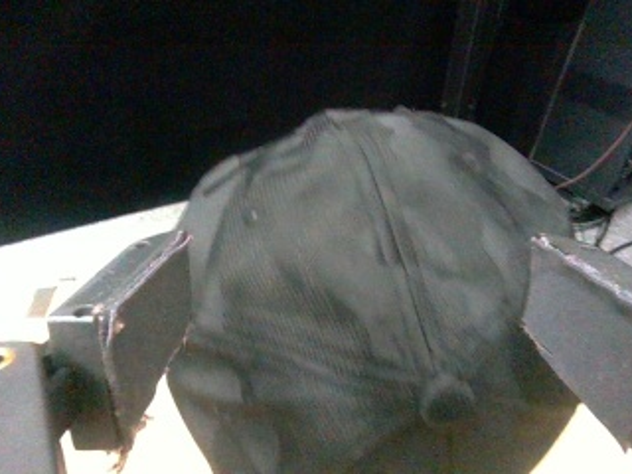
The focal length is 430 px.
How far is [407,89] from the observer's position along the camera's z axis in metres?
1.43

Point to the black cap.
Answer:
[370,297]

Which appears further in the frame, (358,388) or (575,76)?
(575,76)

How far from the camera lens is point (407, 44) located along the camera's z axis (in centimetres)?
132.2

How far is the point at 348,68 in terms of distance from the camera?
1.27 meters

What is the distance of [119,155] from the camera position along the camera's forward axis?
1084 mm

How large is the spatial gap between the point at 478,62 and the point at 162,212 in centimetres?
108.6

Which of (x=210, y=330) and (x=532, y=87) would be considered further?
(x=532, y=87)

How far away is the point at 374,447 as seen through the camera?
0.13 metres

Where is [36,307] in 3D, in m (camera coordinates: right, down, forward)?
(-0.279, 0.070, 0.424)

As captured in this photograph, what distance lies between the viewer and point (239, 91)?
114.9cm

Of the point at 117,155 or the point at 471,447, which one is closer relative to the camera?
the point at 471,447

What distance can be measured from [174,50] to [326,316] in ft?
3.42

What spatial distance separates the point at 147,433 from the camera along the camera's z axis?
0.33 m

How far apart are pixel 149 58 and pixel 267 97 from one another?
331mm

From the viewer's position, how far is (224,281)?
0.478ft

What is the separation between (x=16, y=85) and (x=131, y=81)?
0.750 feet

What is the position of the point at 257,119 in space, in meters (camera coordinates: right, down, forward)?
(-0.167, -0.337, 1.229)
